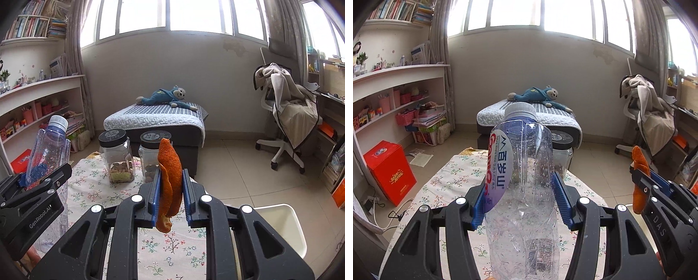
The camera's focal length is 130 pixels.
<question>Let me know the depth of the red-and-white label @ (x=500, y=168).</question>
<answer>9.2 centimetres</answer>
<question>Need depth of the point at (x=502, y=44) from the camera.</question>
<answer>94.8 centimetres</answer>
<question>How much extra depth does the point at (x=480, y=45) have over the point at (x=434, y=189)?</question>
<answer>60.5 centimetres</answer>
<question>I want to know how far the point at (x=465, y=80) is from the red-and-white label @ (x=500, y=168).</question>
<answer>132.8 centimetres</answer>
